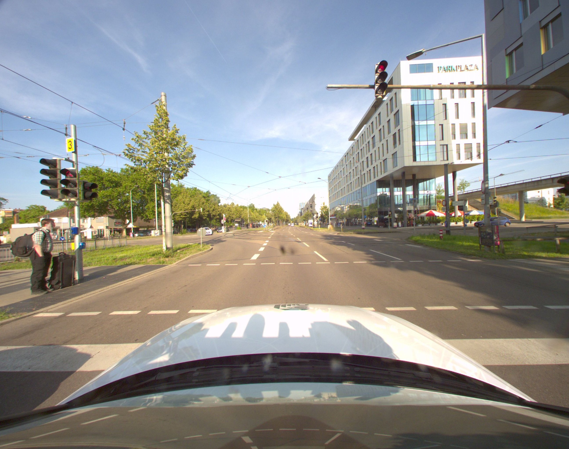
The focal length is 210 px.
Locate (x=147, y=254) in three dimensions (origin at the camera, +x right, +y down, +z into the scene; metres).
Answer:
(-7.98, 1.74, 12.04)

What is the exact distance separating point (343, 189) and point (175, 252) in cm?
7379

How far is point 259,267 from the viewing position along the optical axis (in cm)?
735

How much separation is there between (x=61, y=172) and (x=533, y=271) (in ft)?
44.8

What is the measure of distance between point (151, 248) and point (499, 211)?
195 feet

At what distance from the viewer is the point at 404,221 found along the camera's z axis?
133 feet

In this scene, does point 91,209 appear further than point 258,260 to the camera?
Yes

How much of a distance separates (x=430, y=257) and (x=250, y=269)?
724 centimetres

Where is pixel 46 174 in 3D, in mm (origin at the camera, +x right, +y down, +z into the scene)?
(-6479, -1290, 5705)

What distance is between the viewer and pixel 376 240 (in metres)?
16.4

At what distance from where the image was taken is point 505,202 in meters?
52.6

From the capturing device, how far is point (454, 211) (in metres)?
46.0

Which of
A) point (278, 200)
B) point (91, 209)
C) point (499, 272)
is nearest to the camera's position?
point (499, 272)

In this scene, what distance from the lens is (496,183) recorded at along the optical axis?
39.3 metres

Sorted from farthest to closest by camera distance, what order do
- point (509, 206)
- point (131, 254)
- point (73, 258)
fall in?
point (509, 206), point (131, 254), point (73, 258)

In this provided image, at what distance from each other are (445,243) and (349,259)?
24.2ft

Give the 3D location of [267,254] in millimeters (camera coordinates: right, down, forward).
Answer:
(-1023, 1508, 10373)

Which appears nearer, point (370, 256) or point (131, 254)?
point (370, 256)

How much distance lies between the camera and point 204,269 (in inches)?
288

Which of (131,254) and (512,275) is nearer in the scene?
(512,275)

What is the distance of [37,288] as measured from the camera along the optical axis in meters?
4.89

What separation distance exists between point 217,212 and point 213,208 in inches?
91.6

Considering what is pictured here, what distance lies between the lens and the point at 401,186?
48361 mm
